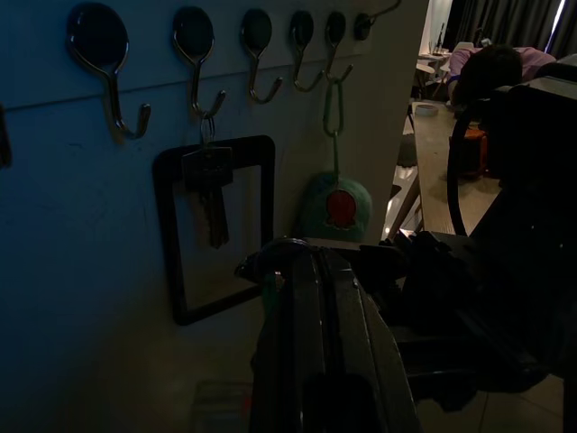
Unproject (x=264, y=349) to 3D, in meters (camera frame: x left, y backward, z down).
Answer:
(0.005, -0.075, 0.027)

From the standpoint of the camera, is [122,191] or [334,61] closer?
[122,191]

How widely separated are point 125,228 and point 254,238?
0.082 meters

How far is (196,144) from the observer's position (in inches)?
6.74

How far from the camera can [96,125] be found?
0.133 m

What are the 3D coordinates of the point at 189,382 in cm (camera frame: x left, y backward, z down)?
(6.4, -23.4, 10.8)

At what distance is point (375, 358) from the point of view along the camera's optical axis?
7.1 cm

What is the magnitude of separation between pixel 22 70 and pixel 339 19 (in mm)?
190

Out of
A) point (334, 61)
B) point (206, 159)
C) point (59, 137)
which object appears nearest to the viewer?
point (59, 137)

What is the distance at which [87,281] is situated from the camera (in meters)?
0.153

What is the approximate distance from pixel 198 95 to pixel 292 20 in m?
0.078

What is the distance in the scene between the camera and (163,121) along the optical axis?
15.6 cm

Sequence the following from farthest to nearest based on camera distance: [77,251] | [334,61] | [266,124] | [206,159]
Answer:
1. [334,61]
2. [266,124]
3. [206,159]
4. [77,251]

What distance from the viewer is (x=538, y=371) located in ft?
0.357

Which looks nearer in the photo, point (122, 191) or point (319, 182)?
point (122, 191)

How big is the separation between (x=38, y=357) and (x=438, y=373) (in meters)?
0.154

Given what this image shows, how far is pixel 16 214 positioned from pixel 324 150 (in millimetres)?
207

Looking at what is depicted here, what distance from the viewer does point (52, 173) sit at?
12.6 cm

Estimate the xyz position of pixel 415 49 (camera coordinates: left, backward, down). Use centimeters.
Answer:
(-12.8, -36.2, -17.0)

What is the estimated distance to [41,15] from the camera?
0.109 meters

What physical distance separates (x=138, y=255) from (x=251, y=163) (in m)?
0.073

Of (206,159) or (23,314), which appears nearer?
(23,314)

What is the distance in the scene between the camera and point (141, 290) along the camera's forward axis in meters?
0.179
